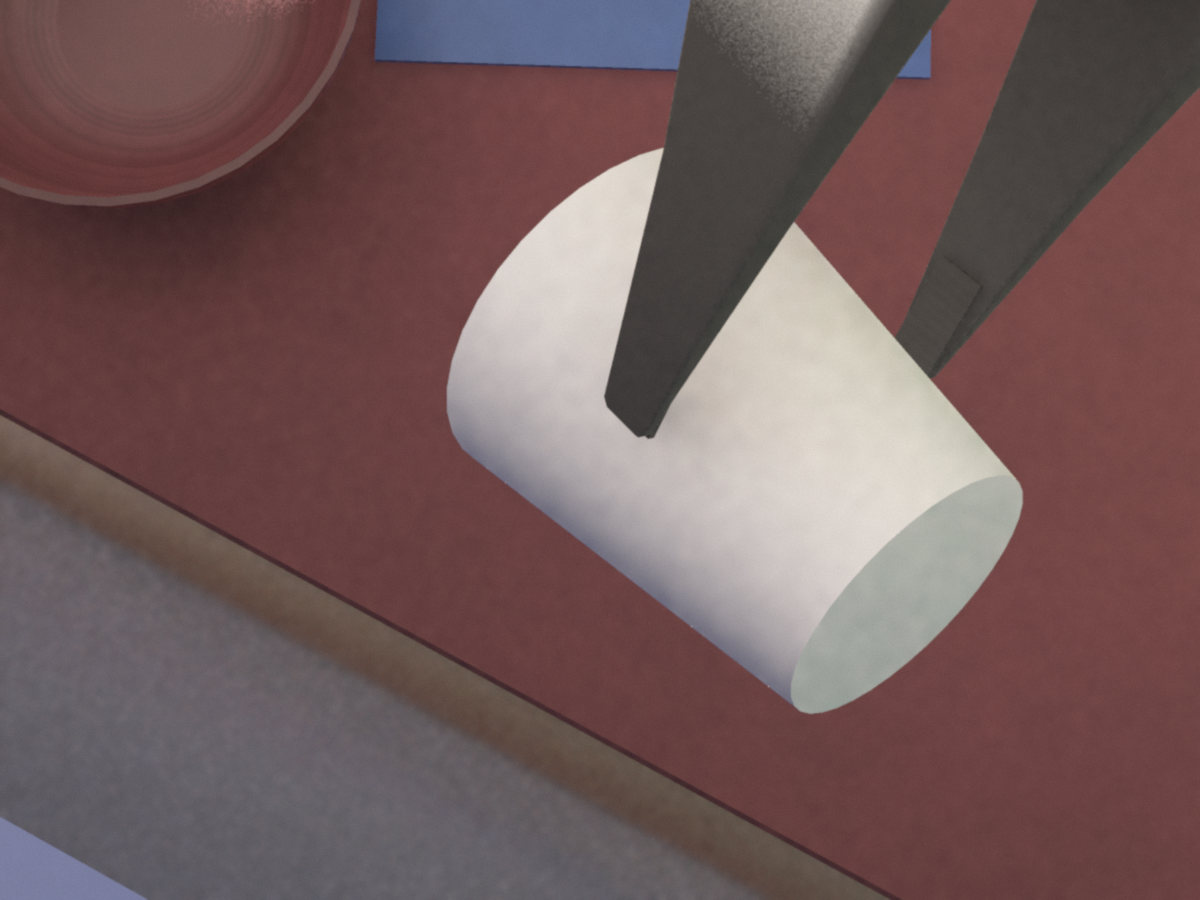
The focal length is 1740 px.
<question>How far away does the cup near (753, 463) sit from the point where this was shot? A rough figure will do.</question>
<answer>332 mm.</answer>
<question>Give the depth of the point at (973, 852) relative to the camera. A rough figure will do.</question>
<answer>601 mm.</answer>
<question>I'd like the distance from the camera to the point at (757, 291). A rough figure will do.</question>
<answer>347 mm.</answer>
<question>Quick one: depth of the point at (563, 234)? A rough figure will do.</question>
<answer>354 mm.</answer>
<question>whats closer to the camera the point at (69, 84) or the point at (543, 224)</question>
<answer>The point at (543, 224).</answer>
